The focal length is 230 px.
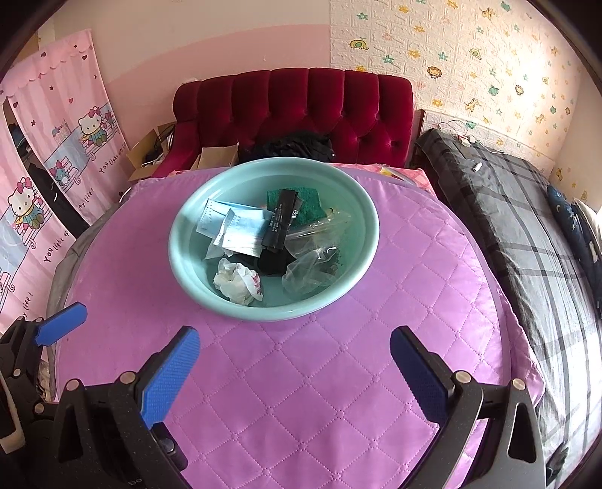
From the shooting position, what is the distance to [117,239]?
39.2cm

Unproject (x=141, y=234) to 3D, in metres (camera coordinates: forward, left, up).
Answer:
(0.396, 0.319, 0.054)

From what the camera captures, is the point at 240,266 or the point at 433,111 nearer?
the point at 240,266

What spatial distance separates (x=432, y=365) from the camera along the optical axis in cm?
7.3

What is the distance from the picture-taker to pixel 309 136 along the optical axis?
36.60 inches

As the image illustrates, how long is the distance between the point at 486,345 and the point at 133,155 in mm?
1588

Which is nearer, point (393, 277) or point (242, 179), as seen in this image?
point (393, 277)

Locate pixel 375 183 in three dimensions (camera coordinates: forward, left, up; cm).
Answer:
(44.4, -16.4, 16.2)

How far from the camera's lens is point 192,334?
101 millimetres

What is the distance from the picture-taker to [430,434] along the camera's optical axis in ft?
0.620

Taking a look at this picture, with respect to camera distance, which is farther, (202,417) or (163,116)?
(163,116)

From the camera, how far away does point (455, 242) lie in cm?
34.2

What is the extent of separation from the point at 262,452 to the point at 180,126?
135.7 cm

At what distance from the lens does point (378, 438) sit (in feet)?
0.659

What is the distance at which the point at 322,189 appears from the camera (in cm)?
35.0

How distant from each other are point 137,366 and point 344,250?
0.346 metres

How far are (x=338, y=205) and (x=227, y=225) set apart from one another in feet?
0.561

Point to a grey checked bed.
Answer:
[527, 245]
